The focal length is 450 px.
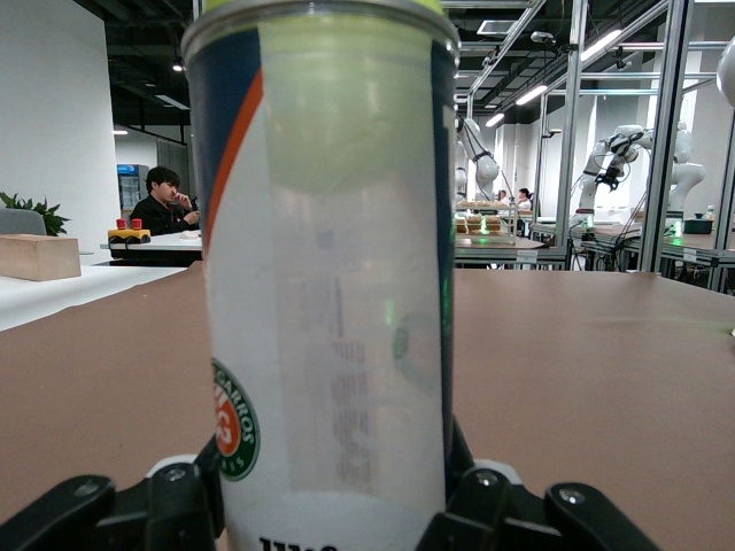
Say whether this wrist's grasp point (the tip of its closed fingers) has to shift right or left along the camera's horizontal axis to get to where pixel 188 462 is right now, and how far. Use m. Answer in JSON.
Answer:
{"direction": "left", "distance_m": 0.042}

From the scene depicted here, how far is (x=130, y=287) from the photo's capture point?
88.5 cm

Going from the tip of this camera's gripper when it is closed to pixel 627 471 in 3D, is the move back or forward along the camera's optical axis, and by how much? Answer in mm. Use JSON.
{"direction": "forward", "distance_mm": 131}

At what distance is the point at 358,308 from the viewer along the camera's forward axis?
0.096 m

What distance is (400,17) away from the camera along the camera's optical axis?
9.1 cm

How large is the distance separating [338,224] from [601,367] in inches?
18.91

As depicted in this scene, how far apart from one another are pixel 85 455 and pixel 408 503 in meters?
0.297

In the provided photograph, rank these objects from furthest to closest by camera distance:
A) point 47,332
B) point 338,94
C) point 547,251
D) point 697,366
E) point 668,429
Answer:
point 547,251, point 47,332, point 697,366, point 668,429, point 338,94

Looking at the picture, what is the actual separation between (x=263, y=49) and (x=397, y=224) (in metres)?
0.044

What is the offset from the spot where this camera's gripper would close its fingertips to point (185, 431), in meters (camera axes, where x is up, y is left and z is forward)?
(-0.054, 0.132, 0.176)

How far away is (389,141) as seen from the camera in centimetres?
9.3

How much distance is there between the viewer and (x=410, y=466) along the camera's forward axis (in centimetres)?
10.4

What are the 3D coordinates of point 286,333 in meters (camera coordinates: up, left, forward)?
(-0.012, 0.018, 0.097)

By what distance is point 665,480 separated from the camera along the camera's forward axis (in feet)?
0.937

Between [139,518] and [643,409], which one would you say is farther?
[643,409]

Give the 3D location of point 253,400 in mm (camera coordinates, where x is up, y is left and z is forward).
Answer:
(-27, 27, 101)

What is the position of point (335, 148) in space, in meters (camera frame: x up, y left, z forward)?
(0.027, 0.007, 0.090)

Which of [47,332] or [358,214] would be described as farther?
[47,332]

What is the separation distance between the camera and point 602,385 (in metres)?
0.434

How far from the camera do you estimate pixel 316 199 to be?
0.092 m

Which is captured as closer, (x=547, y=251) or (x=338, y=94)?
(x=338, y=94)

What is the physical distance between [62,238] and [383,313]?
3.951 ft

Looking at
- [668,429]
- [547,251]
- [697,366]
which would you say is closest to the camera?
[668,429]

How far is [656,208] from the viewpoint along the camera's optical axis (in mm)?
1128

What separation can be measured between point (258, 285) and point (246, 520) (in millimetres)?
58

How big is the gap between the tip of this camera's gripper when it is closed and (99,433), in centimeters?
26.6
